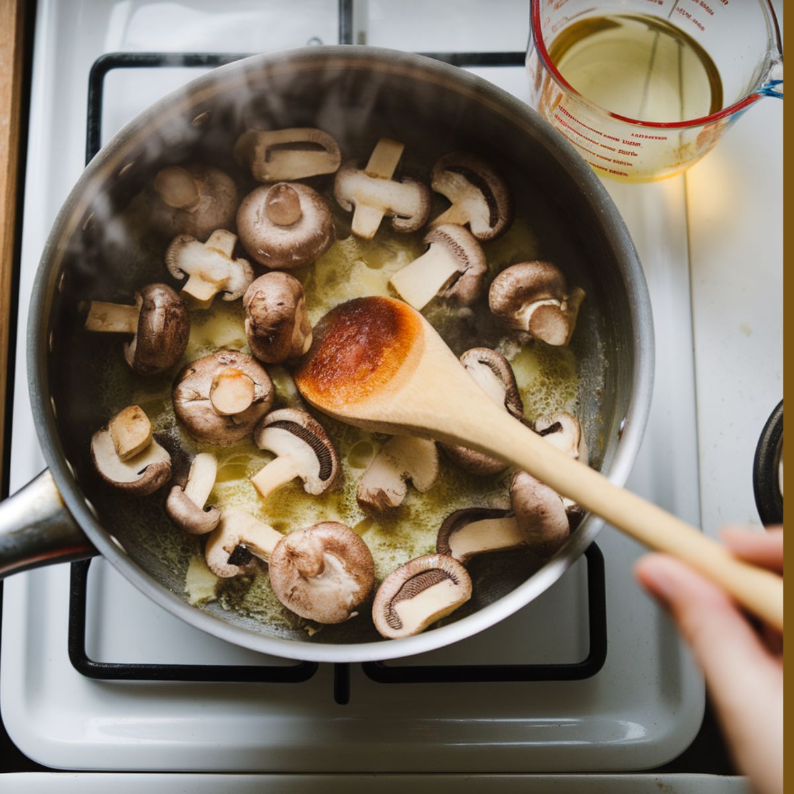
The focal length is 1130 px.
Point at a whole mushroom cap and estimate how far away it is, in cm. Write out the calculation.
Pixel: (322, 572)
Opposite edges: (270, 569), (374, 575)
Apparent size = √((374 - 270)² + (575 - 569)²) = 104 px
Physical size ≈ 4.7 cm
Depth = focal length × physical size / apparent size = 1130 × 4.7 / 104 = 51.1 cm
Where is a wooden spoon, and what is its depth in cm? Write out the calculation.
Pixel: (454, 408)
Opposite edges: (315, 329), (779, 603)
Apparent size = √((779 - 315)² + (603 - 329)²) = 539 px
Physical size ≈ 23.8 cm
Depth = focal length × physical size / apparent size = 1130 × 23.8 / 539 = 49.9 cm
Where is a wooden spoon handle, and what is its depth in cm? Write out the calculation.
Pixel: (628, 513)
Opposite edges: (462, 418), (781, 604)
Apparent size = √((781 - 462)² + (604 - 418)²) = 369 px
Physical size ≈ 14.3 cm
Depth = focal length × physical size / apparent size = 1130 × 14.3 / 369 = 43.8 cm
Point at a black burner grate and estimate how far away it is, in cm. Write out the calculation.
Pixel: (306, 667)
Opposite edges: (197, 52), (378, 681)
Apparent size = √((378 - 197)² + (681 - 52)²) = 655 px
Physical size ≈ 30.5 cm
Depth = focal length × physical size / apparent size = 1130 × 30.5 / 655 = 52.6 cm
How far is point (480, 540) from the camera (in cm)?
52.4
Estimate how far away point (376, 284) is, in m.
0.559
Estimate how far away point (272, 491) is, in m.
0.535
